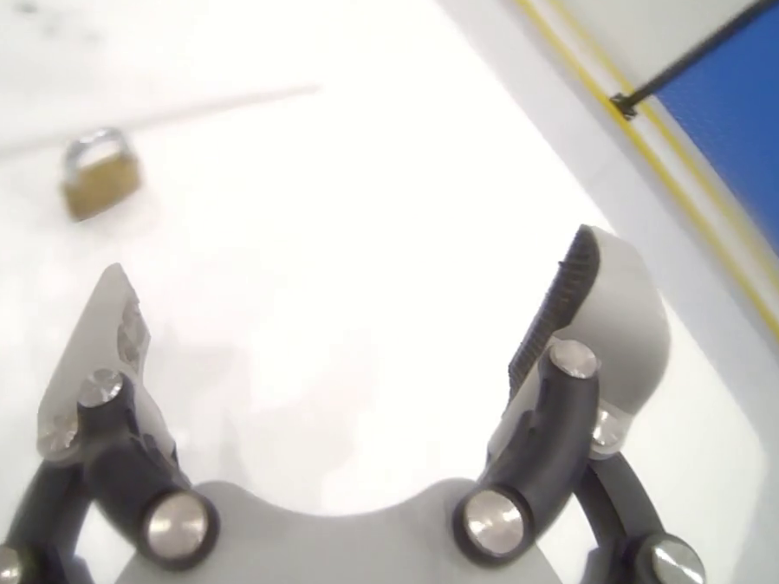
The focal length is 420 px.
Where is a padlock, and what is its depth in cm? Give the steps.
Location: (99, 175)
Edges: (63, 189), (135, 153)
Size in pixels = sqrt((135 - 63)^2 + (189 - 153)^2) = 80 px
True size: about 4.0 cm
Depth = focal length * true size / size in pixels = 420 * 4.0 / 80 = 21.0 cm
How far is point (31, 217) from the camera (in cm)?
22.9
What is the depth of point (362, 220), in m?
0.319
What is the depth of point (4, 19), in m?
0.266
